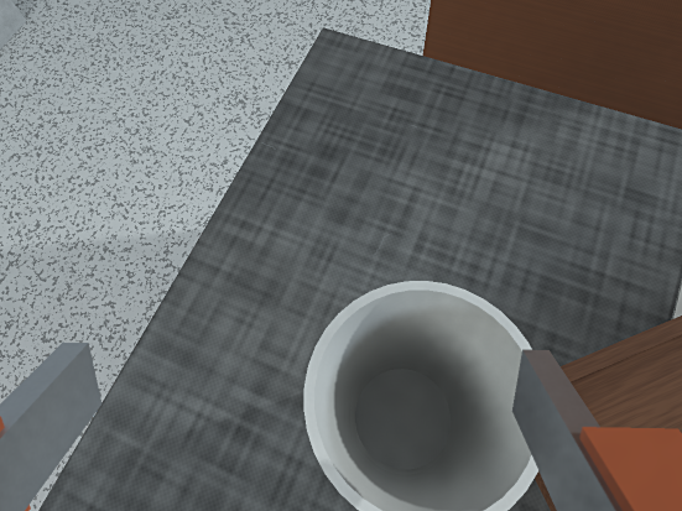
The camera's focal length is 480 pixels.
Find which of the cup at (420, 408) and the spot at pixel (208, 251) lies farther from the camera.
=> The spot at pixel (208, 251), by depth.
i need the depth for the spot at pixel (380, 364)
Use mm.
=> Somewhere near 209 mm.
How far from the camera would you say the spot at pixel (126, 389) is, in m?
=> About 0.227 m.
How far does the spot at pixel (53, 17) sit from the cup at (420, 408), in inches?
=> Roughly 74.4 in.
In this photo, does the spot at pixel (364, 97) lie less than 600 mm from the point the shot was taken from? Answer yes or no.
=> yes
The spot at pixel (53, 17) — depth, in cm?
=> Approximately 158.1 cm.
